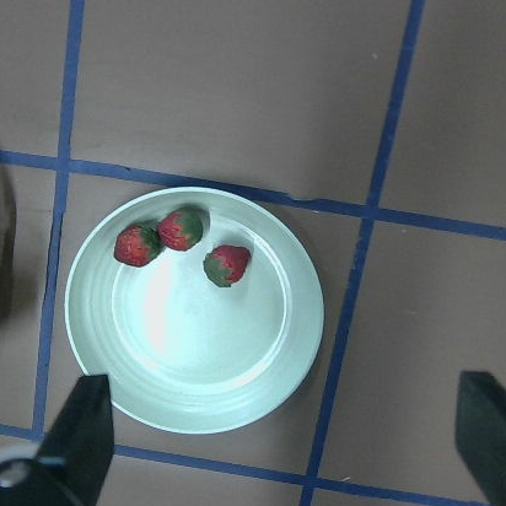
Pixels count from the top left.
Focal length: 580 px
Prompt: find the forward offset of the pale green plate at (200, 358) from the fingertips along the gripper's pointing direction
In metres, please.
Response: approx. 0.286 metres

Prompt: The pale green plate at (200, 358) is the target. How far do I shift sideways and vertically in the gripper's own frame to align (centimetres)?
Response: left: 5.1 centimetres, then down: 11.3 centimetres

